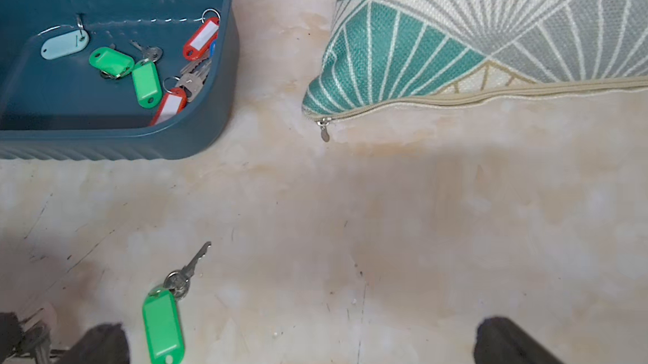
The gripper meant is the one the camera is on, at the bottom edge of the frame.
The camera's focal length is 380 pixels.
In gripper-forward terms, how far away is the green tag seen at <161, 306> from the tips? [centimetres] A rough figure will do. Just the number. 12
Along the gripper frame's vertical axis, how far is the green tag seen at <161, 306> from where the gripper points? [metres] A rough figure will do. 0.12 down
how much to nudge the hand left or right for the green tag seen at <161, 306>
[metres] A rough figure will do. 0.09 left
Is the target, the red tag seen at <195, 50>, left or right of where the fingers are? left
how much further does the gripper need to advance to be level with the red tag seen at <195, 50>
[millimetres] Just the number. 281
